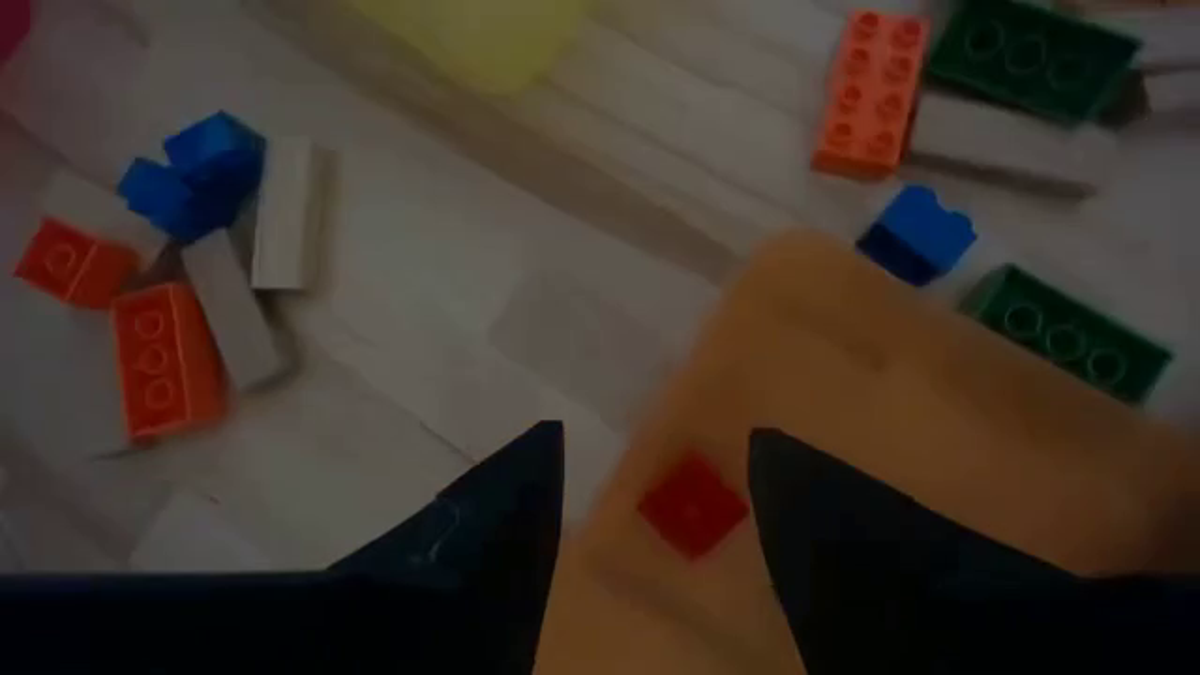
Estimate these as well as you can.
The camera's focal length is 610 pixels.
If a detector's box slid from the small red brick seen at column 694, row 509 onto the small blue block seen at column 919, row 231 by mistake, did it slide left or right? right
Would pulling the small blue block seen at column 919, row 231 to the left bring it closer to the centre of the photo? yes
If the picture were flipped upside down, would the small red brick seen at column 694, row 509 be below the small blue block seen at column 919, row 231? no
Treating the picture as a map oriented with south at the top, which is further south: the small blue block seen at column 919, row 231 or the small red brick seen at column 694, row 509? the small blue block
